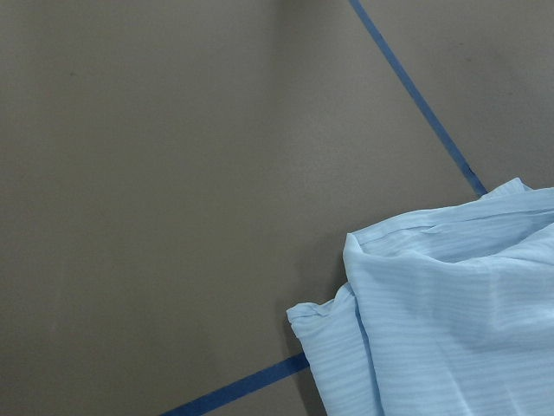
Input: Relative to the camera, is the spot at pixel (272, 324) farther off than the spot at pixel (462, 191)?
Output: No.
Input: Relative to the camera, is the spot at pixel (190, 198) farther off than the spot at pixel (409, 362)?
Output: Yes.
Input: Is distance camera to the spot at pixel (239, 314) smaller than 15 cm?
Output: No.
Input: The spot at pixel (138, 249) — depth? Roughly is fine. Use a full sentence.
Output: The range from the camera to the spot at pixel (138, 249) is 29 cm.
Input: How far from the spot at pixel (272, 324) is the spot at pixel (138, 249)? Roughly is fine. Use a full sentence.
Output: The distance separating the spot at pixel (138, 249) and the spot at pixel (272, 324) is roughly 11 cm.
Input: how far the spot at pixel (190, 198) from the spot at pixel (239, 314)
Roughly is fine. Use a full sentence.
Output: The 3D distance between the spot at pixel (190, 198) and the spot at pixel (239, 314) comes to 9 cm.
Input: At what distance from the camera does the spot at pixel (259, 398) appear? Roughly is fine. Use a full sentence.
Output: The spot at pixel (259, 398) appears at a camera distance of 26 cm.
